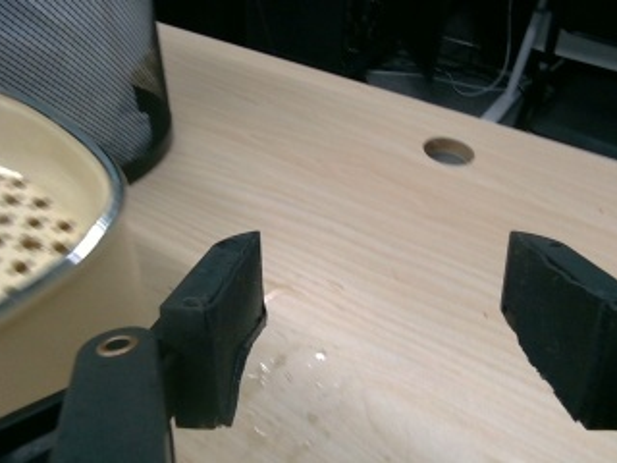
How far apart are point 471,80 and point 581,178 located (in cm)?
184.3

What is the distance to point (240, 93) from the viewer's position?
18.25 inches

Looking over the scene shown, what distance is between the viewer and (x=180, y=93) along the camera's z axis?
1.519 ft

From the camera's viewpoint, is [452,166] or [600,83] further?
[600,83]

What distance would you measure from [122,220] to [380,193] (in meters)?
0.24

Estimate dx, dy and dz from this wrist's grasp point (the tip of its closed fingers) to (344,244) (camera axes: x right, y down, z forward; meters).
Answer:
(0.007, 0.001, 0.191)

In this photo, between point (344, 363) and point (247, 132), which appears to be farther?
point (247, 132)

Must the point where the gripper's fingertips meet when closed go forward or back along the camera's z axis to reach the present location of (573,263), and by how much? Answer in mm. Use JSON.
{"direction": "back", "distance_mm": 34}

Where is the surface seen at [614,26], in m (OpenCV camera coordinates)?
(0.599, -0.403, 0.765)

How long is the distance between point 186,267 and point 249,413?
0.364ft

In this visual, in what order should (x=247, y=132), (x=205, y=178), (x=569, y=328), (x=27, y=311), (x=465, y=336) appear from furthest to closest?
(x=247, y=132), (x=205, y=178), (x=465, y=336), (x=27, y=311), (x=569, y=328)

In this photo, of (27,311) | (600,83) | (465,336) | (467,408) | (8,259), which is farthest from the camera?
(600,83)

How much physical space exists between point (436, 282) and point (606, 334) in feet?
0.71

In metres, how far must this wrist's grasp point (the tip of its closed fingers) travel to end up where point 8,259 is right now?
0.13

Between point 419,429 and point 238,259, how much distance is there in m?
0.17

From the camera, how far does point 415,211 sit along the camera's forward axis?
1.081 feet

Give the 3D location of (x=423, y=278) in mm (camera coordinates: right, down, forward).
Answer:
(78, 32, 278)

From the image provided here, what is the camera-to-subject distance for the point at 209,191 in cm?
34.3

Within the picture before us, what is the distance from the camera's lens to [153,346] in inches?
2.57

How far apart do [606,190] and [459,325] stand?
0.23 m

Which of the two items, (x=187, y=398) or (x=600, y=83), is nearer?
(x=187, y=398)

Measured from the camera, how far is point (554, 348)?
77mm

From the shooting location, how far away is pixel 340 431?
207mm

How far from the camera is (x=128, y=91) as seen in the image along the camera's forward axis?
0.32 metres

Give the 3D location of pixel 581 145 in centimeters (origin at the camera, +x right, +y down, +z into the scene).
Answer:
(57.8, -18.2, 83.6)

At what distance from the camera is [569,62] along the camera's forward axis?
1.10 m

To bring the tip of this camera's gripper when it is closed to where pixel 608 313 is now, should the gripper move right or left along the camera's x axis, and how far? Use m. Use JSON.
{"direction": "right", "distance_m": 0.029}
